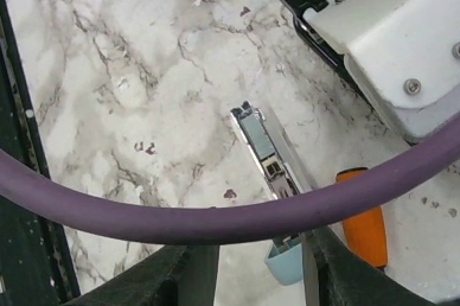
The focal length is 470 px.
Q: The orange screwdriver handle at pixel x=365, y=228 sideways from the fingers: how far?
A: My estimate is 2.4 inches right.
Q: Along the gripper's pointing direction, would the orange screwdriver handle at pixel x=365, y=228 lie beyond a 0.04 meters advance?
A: yes
